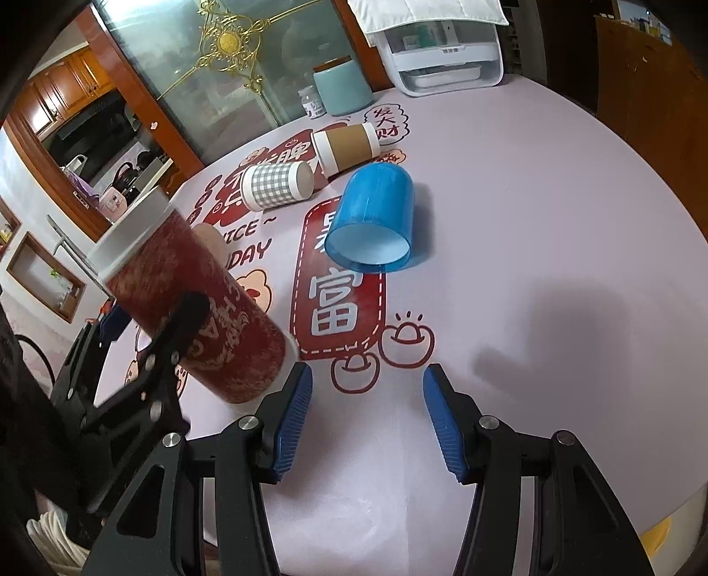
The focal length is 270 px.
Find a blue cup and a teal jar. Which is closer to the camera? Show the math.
Blue cup: pixel (370, 236), depth ≈ 21.4 cm
Teal jar: pixel (343, 87), depth ≈ 44.6 cm
Comparison: 21.4 < 44.6
Closer: blue cup
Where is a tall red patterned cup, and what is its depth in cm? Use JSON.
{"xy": [151, 258], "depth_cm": 10.3}
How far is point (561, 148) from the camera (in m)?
0.260
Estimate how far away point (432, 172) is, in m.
0.300
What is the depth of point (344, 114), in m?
0.507
